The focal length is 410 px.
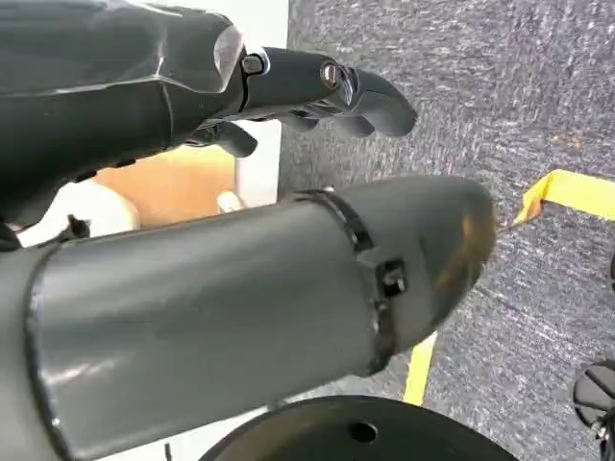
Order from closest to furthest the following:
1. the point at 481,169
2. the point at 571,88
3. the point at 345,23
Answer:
the point at 571,88 → the point at 481,169 → the point at 345,23

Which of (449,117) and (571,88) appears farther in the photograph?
(449,117)

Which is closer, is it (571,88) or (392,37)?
(571,88)

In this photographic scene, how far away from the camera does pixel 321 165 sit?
100.5cm

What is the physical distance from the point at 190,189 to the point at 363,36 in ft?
1.809

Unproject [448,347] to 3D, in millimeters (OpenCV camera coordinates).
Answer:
(261, 217, 763)

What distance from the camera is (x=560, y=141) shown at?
0.535 meters

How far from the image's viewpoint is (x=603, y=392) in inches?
20.78

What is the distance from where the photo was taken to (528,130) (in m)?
0.568

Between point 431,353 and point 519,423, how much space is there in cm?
18.6

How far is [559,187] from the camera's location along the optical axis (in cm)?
54.6

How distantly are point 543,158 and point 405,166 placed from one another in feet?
0.842

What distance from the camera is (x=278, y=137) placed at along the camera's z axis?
1176 millimetres

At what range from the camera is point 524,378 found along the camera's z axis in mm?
641

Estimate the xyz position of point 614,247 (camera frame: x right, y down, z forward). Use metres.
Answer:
(0.378, 0.021, 0.504)

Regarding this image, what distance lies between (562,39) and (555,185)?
0.183 meters

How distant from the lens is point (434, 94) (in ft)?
2.262

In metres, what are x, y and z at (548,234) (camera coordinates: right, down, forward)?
(0.335, 0.006, 0.571)

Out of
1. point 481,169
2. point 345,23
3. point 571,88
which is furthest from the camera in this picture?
point 345,23

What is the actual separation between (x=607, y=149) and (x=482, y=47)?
0.229 metres

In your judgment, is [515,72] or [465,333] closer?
[515,72]

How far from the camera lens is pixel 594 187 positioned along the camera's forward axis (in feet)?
1.680

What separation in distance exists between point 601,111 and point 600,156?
5.2 cm
